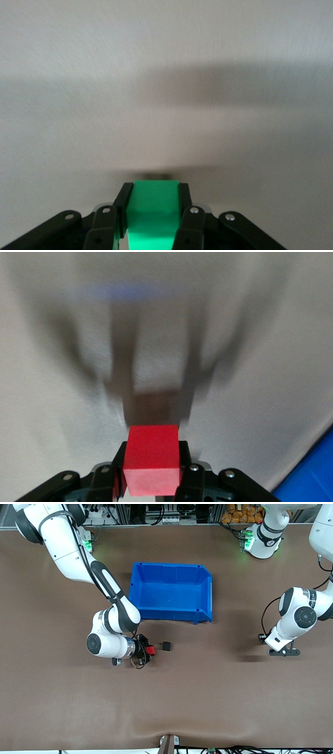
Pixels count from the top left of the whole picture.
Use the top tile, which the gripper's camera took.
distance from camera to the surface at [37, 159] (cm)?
The surface at [37, 159] sits about 17.0 centimeters away.

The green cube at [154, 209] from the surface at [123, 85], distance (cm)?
Best guess: 9.0 centimeters.

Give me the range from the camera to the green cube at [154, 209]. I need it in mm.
I'd estimate 128 millimeters.

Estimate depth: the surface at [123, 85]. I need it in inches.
It's about 6.0 inches away.

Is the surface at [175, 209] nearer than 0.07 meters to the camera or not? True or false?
false

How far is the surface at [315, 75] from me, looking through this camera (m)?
That's 0.142 meters.

